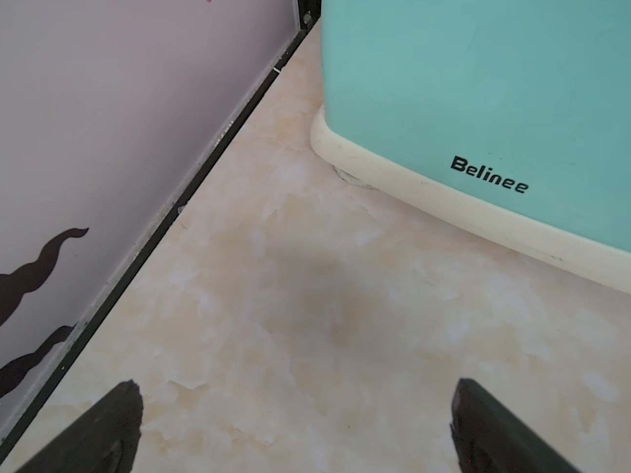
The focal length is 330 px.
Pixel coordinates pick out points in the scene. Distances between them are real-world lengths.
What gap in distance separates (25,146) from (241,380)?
199mm

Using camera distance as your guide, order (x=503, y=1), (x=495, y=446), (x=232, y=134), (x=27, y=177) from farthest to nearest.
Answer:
(x=232, y=134) > (x=27, y=177) > (x=503, y=1) > (x=495, y=446)

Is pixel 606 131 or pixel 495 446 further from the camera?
pixel 606 131

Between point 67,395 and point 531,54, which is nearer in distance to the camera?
point 531,54

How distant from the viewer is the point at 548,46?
0.420 ft

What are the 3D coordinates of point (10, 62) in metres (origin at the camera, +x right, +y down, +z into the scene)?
(-0.179, -0.096, 0.173)

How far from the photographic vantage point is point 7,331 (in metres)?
0.220

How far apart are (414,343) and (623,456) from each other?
0.353ft

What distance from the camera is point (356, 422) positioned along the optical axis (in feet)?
0.642

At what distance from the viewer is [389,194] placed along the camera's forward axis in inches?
10.42

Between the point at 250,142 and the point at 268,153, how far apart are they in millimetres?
24

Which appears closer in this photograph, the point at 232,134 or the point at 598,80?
the point at 598,80

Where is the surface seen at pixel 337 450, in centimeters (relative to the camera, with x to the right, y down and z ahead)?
(1.2, 11.2, 19.0)

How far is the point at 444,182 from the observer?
0.222 metres

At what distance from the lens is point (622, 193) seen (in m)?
0.167

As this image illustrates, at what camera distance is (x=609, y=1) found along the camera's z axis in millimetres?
111

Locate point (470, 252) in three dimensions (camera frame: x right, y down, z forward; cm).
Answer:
(10.7, 1.0, 23.8)

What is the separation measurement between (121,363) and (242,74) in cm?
29.0

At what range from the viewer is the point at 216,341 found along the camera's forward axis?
0.723 ft

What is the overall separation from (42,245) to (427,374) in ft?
0.907

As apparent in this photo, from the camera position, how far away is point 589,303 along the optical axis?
21.9cm

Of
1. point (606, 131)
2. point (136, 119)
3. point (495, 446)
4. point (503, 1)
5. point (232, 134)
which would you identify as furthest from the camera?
point (232, 134)

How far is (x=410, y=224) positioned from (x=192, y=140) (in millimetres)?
221
